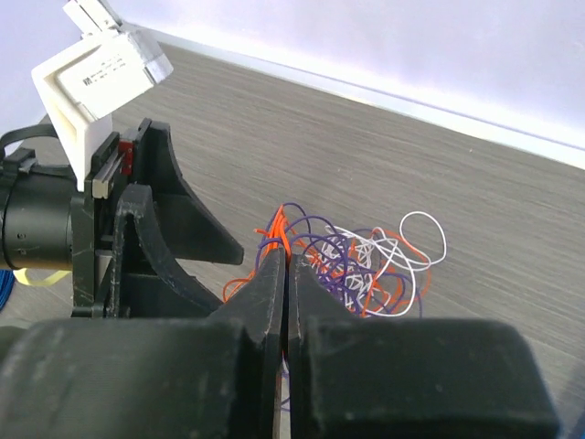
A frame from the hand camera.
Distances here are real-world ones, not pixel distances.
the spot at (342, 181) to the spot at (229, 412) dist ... 42.0 centimeters
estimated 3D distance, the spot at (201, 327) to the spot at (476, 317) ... 38.5 centimeters
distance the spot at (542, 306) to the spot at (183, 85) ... 56.8 centimeters
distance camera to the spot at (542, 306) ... 34.7 centimeters
